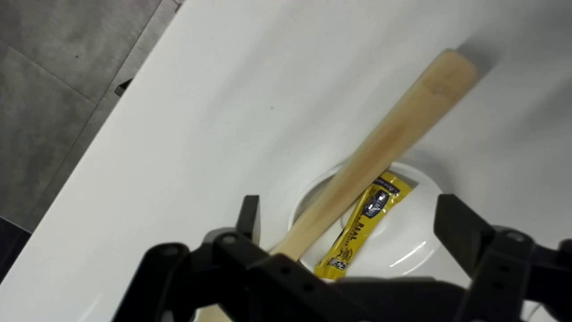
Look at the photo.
**Question:** How far is the wooden spoon located at (384,138) from where the picture was taken (inches)? Just the number.
**Answer:** 8.0

**Question:** Figure out whether the spot at pixel (511,111) or the small white dish located at (409,237) is nearer the camera.
**Answer:** spot at pixel (511,111)

**Question:** distance camera the yellow sachet located at (363,219)
Give it in inches. Just the number.
**Answer:** 9.8

**Question:** Compute the depth of the spot at pixel (402,74) in camera coordinates. Give it in inches. Just the number.
**Answer:** 8.3

**Question:** Distance from the wooden spoon located at (384,138) to the small white dish located at (409,237) (inches)? Just the number.
**Answer:** 4.3

